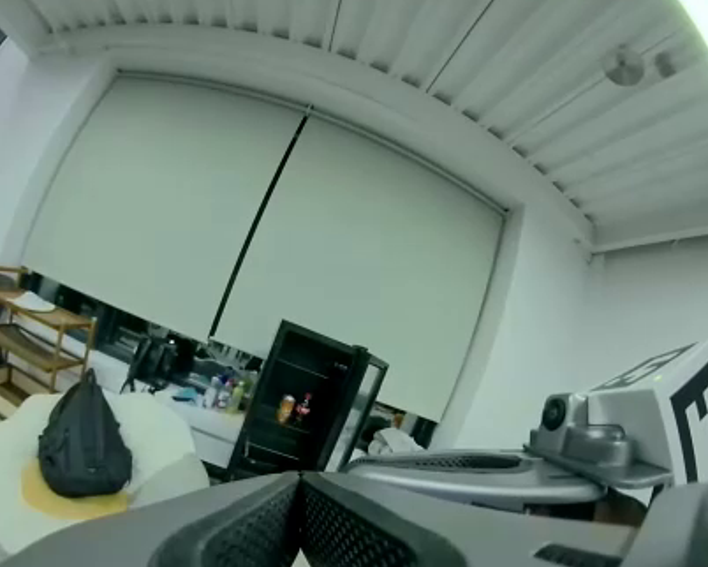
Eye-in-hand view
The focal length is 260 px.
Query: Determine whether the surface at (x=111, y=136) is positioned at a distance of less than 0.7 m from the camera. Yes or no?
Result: no
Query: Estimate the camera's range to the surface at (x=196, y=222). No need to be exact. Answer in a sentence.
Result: The surface at (x=196, y=222) sits 1.5 m from the camera.
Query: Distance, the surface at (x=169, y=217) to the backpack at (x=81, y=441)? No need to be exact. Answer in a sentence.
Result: The surface at (x=169, y=217) and the backpack at (x=81, y=441) are 1.4 m apart.
